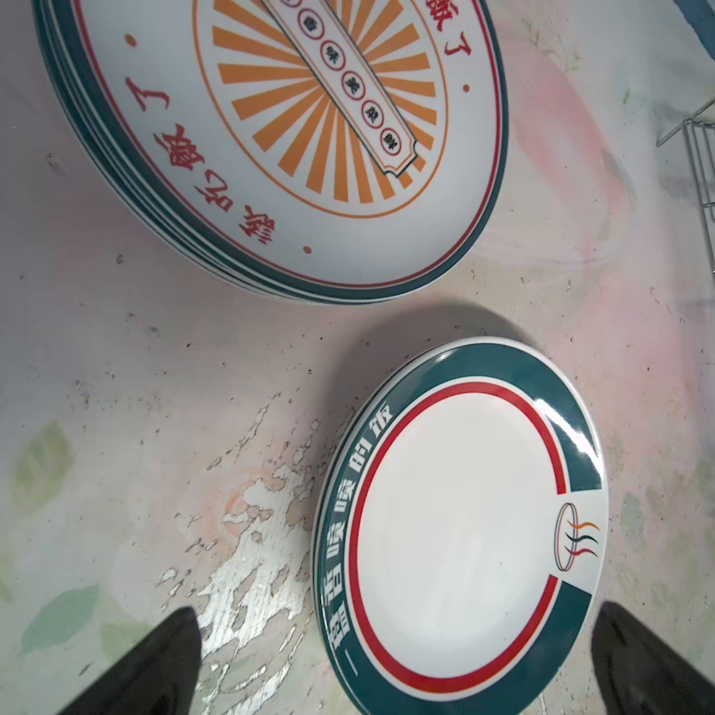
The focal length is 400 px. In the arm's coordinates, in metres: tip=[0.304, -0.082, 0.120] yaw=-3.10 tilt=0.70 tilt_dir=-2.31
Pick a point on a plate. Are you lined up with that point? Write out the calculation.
Plate: at (463, 529)
Going straight down, the gripper lands at: (269, 508)
Gap right in the picture: about 0.115 m
Gap up in the picture: about -0.027 m
Picture right, in the arm's axes = (cos(yaw), sin(yaw)) = (cos(-3.10), sin(-3.10)) = (-0.999, -0.042)
Picture up, in the arm's axes = (-sin(yaw), cos(yaw)) = (0.042, -0.999)
Move = gap right * picture right + gap up * picture up = 0.115 * (-0.999, -0.042) + (-0.027) * (0.042, -0.999) = (-0.116, 0.022) m
Target = tip + move = (0.304, -0.082) + (-0.116, 0.022) = (0.188, -0.060) m
Distance to move = sqrt((-0.116)^2 + 0.022^2) = 0.118 m
Lined up (within 0.02 m)? 0.118 >= 0.02, so no
